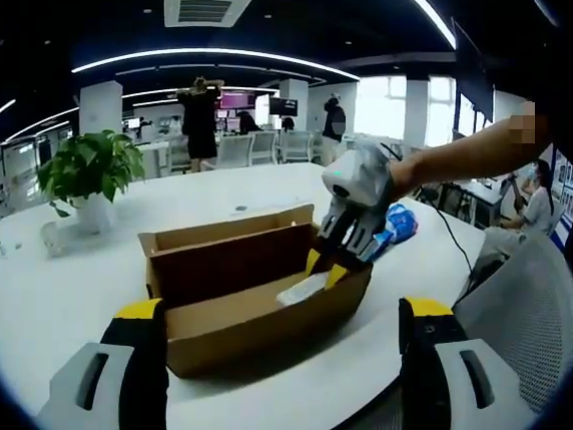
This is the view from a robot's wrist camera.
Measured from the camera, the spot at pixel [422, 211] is 688 millimeters away.
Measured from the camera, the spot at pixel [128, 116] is 4523 millimeters away.
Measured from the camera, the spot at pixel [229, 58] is 4097 millimeters away.
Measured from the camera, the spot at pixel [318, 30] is 2856 millimeters away.
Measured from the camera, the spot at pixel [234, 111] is 3276 millimeters away.
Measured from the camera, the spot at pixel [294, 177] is 1021 millimeters away.
